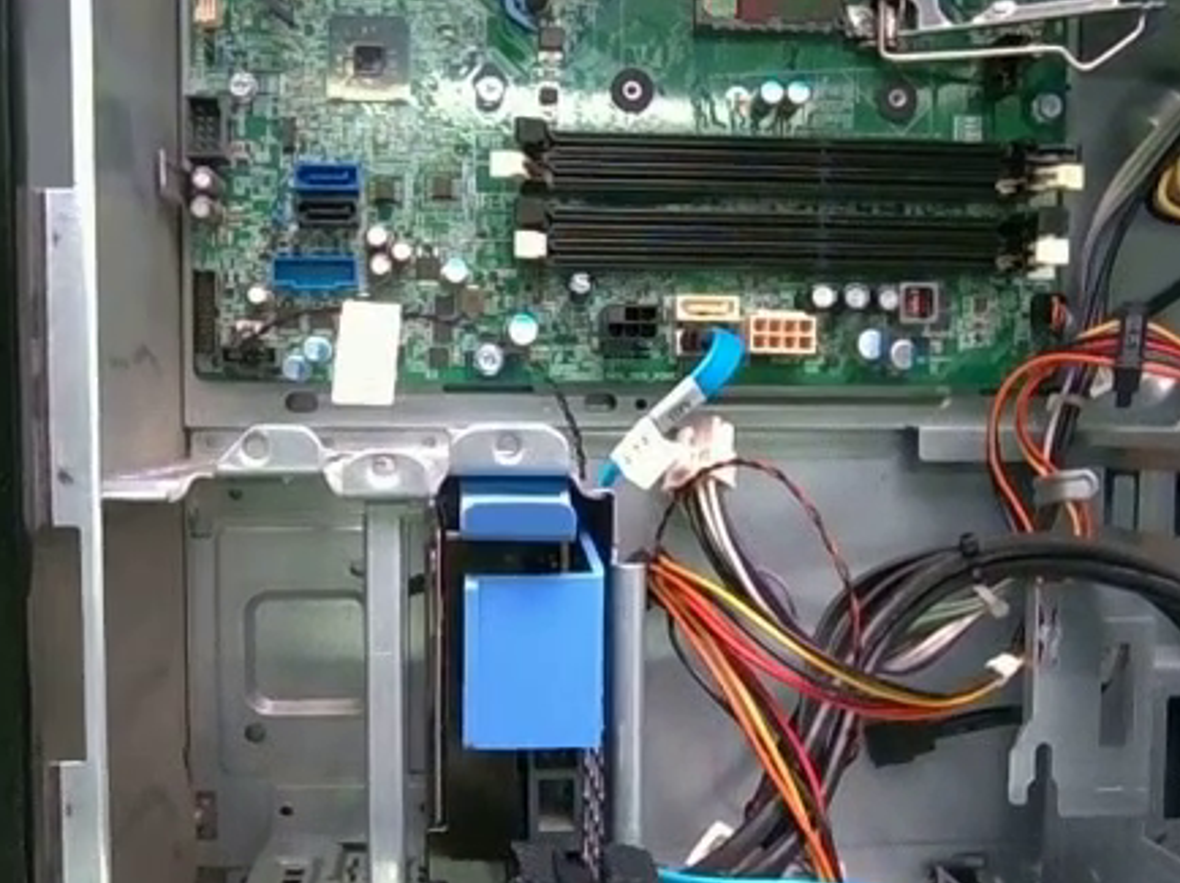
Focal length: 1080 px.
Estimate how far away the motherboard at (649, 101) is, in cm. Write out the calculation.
True size ≈ 24.4 cm
Endpoints: (186, 101), (1064, 101)
Size in the image = 1064 − 186 = 878 px
Distance from the camera = focal length × true size / size in the image = 1080 × 24.4 / 878 = 30.0 cm
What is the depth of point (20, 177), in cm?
13.6
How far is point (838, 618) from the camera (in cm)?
27.9
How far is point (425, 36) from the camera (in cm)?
29.0
